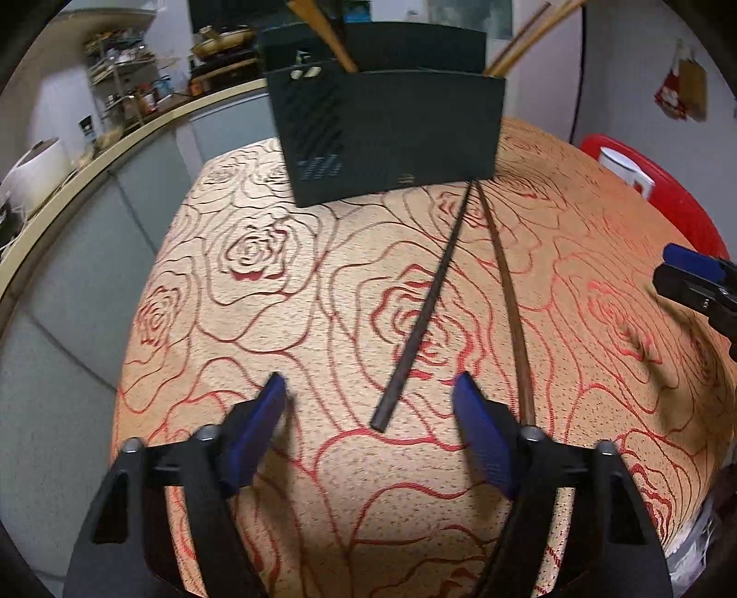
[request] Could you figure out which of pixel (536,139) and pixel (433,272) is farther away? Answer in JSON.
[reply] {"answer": "pixel (536,139)"}
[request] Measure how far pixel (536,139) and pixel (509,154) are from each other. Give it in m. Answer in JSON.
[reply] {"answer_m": 0.154}
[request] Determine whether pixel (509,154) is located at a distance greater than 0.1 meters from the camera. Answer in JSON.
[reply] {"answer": true}
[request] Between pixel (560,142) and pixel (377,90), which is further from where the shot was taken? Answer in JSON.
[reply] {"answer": "pixel (560,142)"}
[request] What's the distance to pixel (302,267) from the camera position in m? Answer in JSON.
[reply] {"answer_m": 0.189}
